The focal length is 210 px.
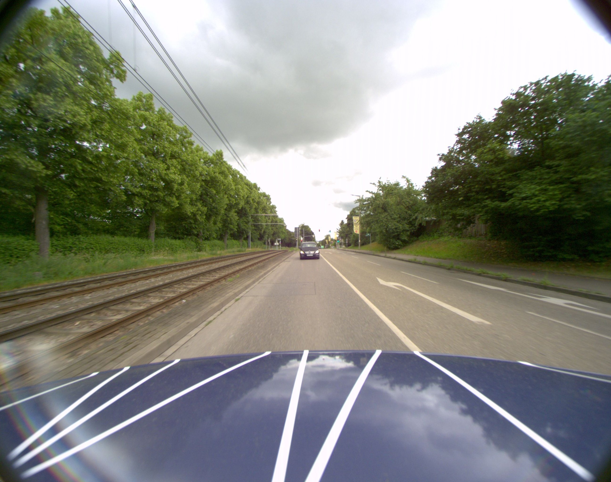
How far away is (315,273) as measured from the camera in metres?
11.2

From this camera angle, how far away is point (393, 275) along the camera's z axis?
32.3ft

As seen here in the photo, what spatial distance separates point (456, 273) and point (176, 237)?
25.0 meters

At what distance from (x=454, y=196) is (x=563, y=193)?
520 cm

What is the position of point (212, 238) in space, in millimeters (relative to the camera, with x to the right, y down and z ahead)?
(-13468, -741, 30781)

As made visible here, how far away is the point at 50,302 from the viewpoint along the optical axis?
22.2ft

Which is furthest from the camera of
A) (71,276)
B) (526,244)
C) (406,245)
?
(406,245)

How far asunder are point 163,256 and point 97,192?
22.0ft

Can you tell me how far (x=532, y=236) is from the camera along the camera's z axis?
10.2 metres

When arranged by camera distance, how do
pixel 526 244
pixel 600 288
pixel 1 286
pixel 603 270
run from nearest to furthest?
pixel 600 288 → pixel 1 286 → pixel 603 270 → pixel 526 244

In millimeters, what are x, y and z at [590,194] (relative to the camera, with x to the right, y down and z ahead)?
(9053, -1542, 6843)

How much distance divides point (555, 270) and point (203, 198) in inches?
1127

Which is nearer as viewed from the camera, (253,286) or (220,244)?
(253,286)

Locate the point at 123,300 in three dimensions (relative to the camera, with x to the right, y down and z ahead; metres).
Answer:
(-5.10, 1.60, 5.98)

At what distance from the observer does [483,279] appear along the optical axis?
30.3ft

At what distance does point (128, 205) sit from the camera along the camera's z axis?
55.5 ft

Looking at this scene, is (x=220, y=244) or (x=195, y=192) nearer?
(x=195, y=192)

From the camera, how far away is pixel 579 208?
307 inches

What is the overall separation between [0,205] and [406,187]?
107 ft

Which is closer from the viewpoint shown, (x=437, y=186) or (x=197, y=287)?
(x=197, y=287)

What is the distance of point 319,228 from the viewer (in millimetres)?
67262

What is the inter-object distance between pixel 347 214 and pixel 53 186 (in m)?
65.5

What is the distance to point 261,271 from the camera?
11.1 meters
